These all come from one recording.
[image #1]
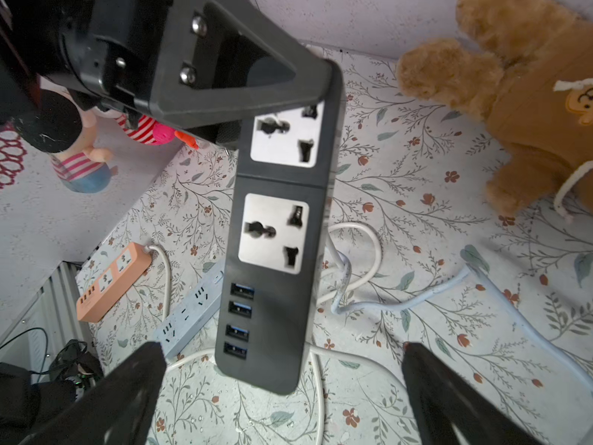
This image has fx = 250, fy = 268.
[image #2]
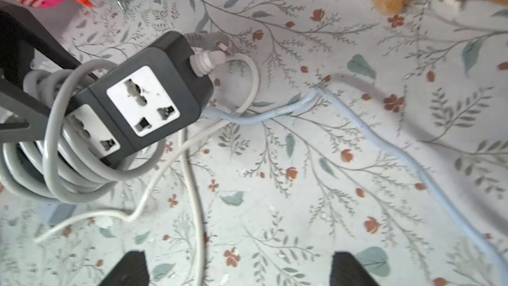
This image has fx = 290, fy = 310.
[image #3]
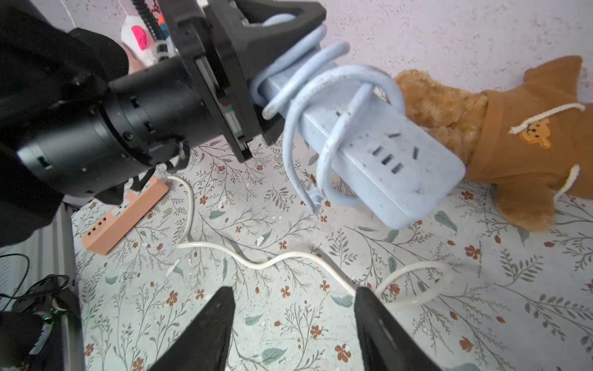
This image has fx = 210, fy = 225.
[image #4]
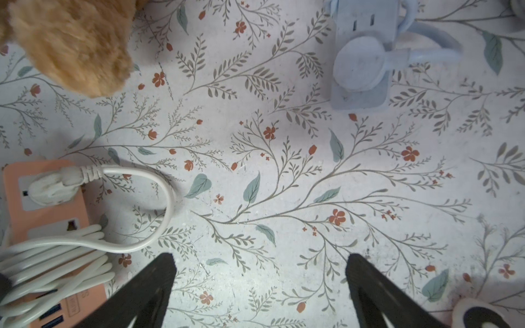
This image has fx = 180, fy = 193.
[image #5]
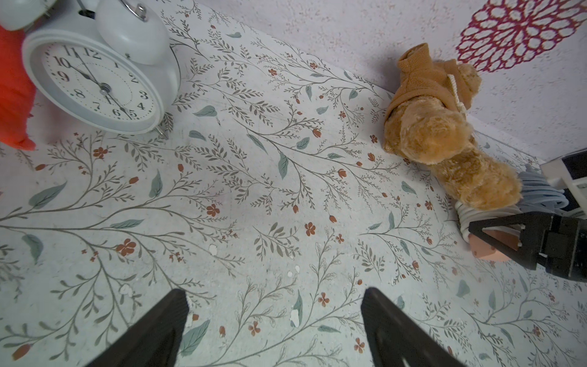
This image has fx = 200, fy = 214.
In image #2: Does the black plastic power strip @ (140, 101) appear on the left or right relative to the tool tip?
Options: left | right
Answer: left
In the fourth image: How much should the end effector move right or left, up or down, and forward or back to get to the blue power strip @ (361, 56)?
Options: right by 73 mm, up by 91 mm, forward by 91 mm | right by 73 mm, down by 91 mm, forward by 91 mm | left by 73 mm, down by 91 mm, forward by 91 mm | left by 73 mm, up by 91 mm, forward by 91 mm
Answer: right by 73 mm, up by 91 mm, forward by 91 mm
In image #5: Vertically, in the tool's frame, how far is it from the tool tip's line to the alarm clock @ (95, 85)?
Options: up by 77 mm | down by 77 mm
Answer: up by 77 mm
